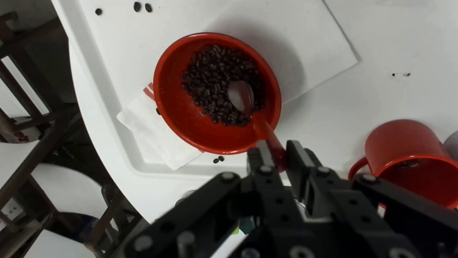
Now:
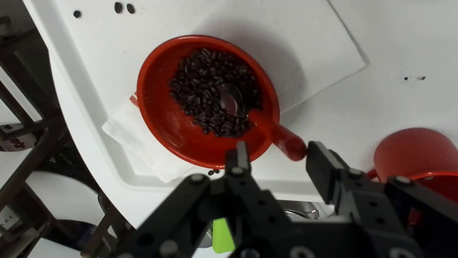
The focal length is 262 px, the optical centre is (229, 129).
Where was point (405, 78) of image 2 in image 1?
[393, 74]
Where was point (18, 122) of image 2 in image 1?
[26, 114]
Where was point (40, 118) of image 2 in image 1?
[47, 111]
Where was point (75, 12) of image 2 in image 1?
[97, 10]
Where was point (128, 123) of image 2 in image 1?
[141, 113]
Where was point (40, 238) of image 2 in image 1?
[43, 230]
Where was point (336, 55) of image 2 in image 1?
[332, 52]
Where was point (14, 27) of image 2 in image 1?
[21, 22]
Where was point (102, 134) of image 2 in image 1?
[117, 123]
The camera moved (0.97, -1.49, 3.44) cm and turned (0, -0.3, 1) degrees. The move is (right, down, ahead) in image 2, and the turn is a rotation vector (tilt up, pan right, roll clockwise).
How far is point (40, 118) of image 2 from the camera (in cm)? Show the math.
Match in image 1: (47, 111)
Lens distortion: small
Corrected for the turn = (47, 111) rotated by (0, 0.3, -1) degrees = (49, 114)
Parallax in x = 49 − 40 = 9 px, too small to triangulate
Depth by eye ≈ 93.8 cm
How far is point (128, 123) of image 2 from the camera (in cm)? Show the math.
Match in image 1: (141, 113)
Lens distortion: small
Corrected for the turn = (141, 113) rotated by (0, 0.3, -1) degrees = (142, 115)
Parallax in x = 142 − 128 = 14 px
Pixels from centre = 142 − 229 = -87 px
Depth = (focal length × move right − pixels from centre × move ahead) / parallax = (262 × 0.97 − (-87) × 3.44) / 14 = (254.14 − (-299.28)) / 14 = 553.42 / 14 = 39.5 cm
